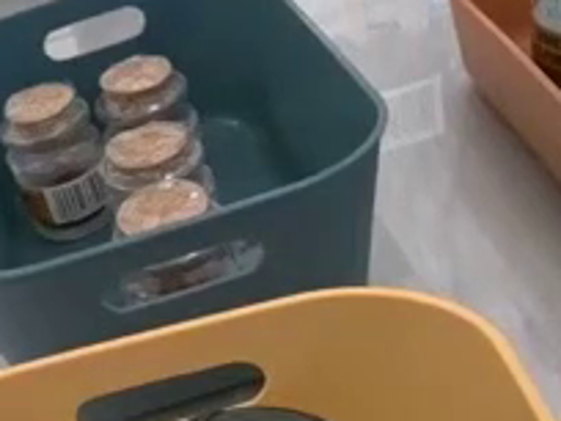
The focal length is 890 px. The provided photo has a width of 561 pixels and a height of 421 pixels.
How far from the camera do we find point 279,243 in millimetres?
262

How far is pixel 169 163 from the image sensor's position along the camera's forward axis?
1.051 ft

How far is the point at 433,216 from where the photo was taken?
365 millimetres

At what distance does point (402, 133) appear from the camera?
0.418 metres

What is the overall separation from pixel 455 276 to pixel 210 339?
14.3cm

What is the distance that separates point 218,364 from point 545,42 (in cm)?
20.4

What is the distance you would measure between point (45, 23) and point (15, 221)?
9.1cm

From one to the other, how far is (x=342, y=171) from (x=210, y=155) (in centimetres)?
15.9

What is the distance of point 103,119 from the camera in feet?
1.223

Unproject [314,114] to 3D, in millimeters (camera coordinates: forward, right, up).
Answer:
(327, 10, 33)

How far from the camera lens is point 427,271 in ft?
1.103

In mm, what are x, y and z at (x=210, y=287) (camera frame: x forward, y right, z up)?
(261, -21, -22)

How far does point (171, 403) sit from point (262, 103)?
201 mm

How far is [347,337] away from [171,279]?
0.217ft

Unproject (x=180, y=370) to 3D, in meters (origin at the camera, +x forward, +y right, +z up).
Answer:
(0.212, -0.024, -0.038)

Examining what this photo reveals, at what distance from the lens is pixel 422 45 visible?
48.8cm

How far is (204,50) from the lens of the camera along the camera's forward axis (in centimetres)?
42.1

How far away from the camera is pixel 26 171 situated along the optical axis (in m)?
0.365
